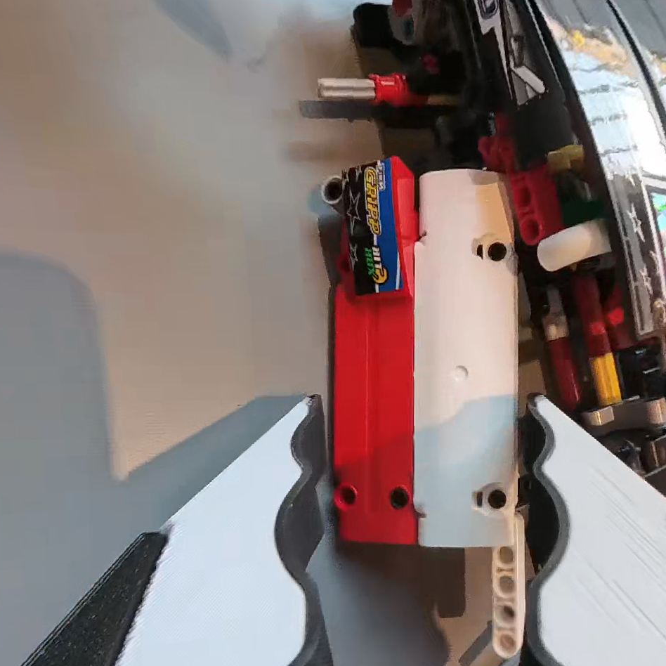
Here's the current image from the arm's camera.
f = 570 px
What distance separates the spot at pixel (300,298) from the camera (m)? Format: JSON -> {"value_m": 0.167}
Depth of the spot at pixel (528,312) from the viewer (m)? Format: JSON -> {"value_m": 0.170}
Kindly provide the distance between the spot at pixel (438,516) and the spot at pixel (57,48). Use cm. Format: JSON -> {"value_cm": 14.0}
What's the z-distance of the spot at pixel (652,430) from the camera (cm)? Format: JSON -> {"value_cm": 14.0}
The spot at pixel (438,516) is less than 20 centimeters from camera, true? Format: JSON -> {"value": true}
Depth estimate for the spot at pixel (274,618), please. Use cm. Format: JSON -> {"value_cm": 7.2}
